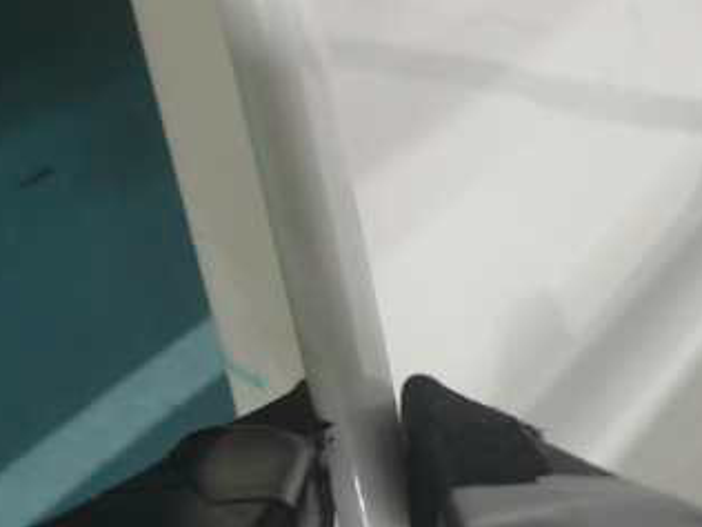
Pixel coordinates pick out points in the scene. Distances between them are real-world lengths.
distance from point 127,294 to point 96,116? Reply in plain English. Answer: About 3.1 centimeters, straight-line.
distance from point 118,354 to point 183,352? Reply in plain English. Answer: About 1.7 centimeters, straight-line.
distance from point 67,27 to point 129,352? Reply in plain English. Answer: About 5.6 centimeters, straight-line.
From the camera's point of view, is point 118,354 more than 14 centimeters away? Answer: yes
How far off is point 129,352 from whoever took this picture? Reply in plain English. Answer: 24.4 centimeters or so.
